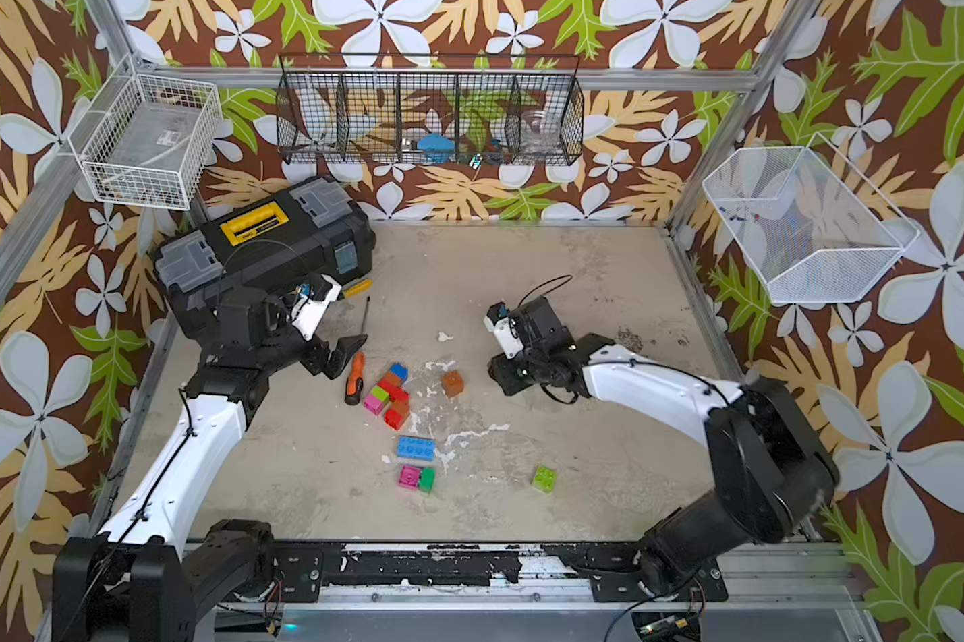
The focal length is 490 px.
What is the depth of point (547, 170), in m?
1.154
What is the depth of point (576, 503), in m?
0.830
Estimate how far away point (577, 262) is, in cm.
115.5
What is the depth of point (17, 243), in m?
0.640
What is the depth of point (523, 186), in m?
1.186
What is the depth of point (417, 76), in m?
0.932
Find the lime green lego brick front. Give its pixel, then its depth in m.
(545, 479), 0.837 m
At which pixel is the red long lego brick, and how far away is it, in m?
(395, 392), 0.923 m
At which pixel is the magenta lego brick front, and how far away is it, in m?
(409, 477), 0.835 m
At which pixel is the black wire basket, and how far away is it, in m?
(463, 110), 0.987 m
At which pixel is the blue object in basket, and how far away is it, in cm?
(437, 148), 96.1 cm
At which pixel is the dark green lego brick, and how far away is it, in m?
(426, 479), 0.835 m
